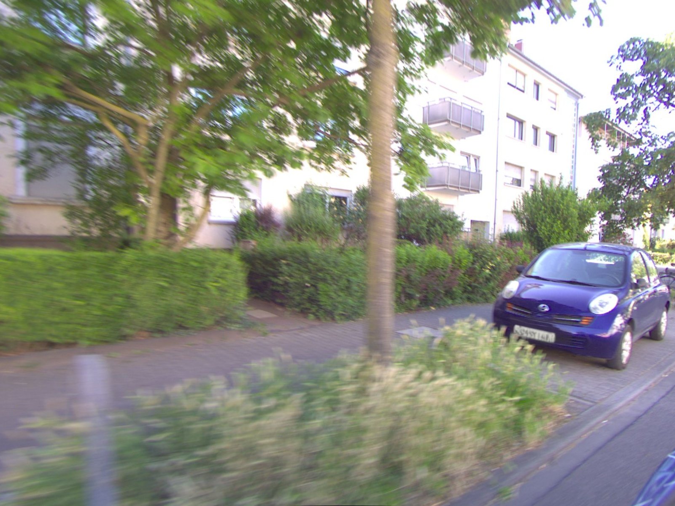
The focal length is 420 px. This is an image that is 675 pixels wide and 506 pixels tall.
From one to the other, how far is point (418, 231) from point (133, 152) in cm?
988

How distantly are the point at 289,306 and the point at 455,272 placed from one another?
4.02m

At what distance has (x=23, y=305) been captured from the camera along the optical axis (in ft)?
13.9

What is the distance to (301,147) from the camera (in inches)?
204

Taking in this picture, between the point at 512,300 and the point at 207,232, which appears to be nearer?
the point at 512,300

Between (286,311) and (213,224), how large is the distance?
21.6 feet

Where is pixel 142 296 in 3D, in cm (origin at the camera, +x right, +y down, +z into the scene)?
(-229, 49, 497)

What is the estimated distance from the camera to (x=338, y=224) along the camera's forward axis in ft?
49.4

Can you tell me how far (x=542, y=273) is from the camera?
621 centimetres

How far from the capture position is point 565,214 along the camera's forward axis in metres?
12.3

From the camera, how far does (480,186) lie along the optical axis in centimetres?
1991

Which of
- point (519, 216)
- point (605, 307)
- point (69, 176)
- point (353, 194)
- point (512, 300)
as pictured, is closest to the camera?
point (605, 307)

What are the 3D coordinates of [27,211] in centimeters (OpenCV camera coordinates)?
(-721, -94, 986)

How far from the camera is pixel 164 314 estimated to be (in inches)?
203

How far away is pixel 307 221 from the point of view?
12878 mm

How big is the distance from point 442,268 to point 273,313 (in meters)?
3.73

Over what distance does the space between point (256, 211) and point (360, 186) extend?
4.64m

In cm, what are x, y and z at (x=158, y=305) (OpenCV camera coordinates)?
(-215, 61, 511)

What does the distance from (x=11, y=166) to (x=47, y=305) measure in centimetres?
727

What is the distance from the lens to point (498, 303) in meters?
5.90

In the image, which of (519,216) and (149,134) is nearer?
(149,134)

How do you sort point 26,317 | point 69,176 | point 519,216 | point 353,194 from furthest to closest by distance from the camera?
1. point 353,194
2. point 519,216
3. point 69,176
4. point 26,317

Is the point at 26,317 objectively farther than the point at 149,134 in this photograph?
No
